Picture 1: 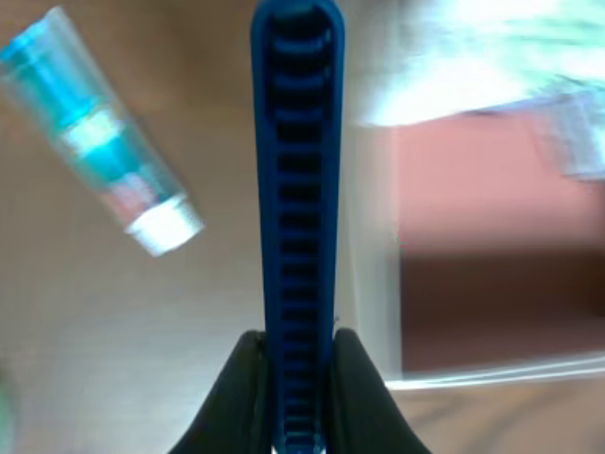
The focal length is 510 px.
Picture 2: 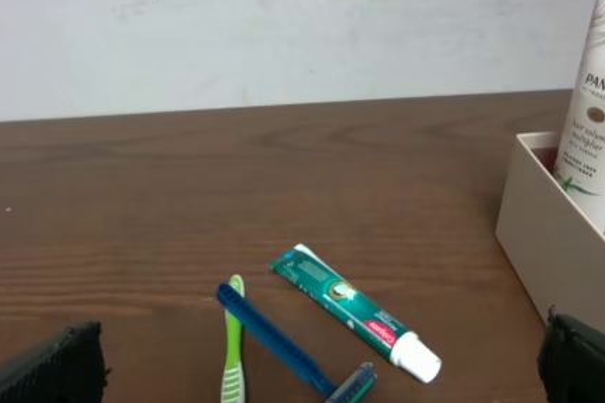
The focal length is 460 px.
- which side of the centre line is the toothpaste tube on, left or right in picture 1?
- left
